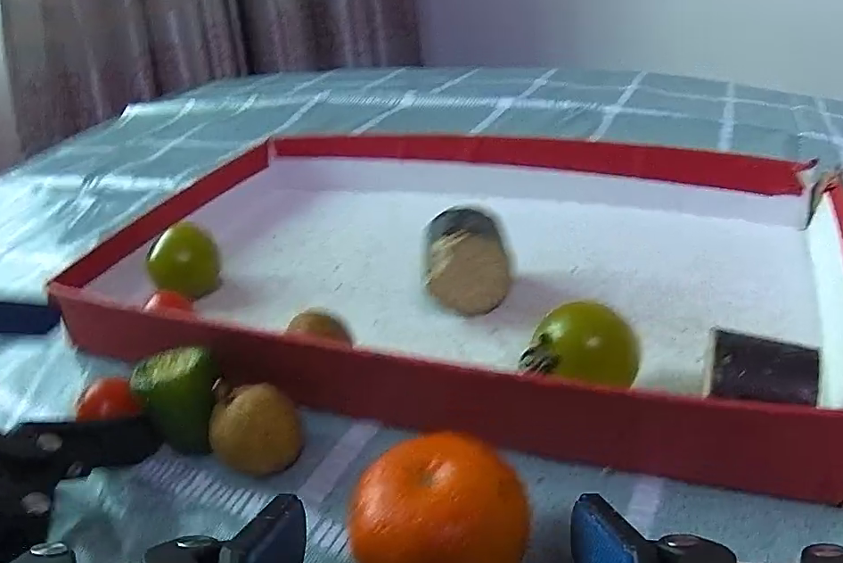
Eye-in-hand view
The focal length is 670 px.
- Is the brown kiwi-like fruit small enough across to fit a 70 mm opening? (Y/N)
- Y
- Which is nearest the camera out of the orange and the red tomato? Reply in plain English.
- Of the orange and the red tomato, the shallower in depth is the orange.
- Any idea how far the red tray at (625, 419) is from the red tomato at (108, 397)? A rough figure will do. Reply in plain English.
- A string stretched from the red tray to the red tomato would measure 166 mm.
